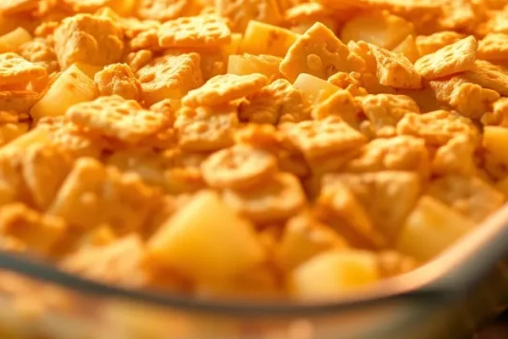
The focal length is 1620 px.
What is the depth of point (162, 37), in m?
0.528
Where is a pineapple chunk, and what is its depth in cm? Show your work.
Location: (206, 240)
Edges: (152, 236), (263, 244)
Span in the image = √((263 − 152)² + (244 − 236)²) = 111 px
Actual span ≈ 2.9 cm
Depth = focal length × actual span / span in the image = 1620 × 2.9 / 111 = 42.3 cm
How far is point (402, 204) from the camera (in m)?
0.451
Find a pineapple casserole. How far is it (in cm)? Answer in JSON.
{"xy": [218, 99], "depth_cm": 48.7}
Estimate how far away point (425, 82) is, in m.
0.519
